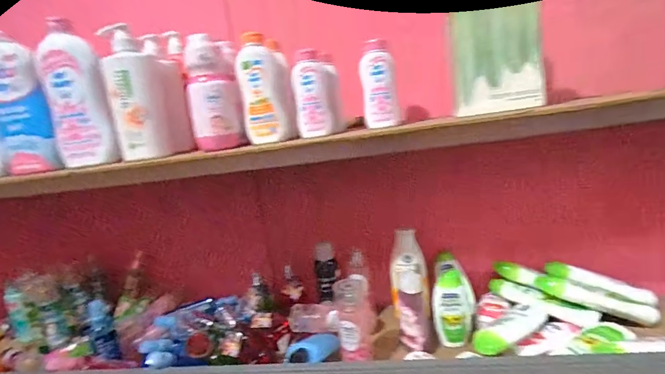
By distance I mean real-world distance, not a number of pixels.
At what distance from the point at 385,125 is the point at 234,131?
0.729ft

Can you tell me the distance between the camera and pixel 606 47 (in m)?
0.746

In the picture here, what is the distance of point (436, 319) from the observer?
0.637 metres

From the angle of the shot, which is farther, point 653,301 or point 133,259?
point 133,259

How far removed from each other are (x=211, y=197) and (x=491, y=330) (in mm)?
608

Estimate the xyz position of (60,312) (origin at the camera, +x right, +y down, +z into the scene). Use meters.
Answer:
(-0.522, 0.240, 0.756)

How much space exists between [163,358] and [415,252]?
16.31 inches

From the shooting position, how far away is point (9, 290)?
0.748 meters

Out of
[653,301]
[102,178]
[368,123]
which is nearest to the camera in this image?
[368,123]

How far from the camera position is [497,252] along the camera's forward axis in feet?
2.764

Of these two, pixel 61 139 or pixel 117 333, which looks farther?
pixel 117 333

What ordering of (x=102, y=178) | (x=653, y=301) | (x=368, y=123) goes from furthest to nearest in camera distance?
(x=102, y=178) > (x=653, y=301) > (x=368, y=123)

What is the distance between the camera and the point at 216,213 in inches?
34.96

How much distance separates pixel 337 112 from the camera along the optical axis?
59.6cm

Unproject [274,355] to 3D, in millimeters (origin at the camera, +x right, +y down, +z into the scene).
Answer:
(-95, 273, 640)

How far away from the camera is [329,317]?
650 millimetres

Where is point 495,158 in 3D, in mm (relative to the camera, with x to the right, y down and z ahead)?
(336, -59, 813)

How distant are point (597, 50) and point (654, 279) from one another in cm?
45.4

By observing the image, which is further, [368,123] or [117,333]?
[117,333]

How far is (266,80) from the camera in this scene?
1.819 feet

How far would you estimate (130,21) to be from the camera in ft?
2.936

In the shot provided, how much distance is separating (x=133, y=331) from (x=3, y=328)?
39.6cm

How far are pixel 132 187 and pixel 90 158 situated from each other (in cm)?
15.0
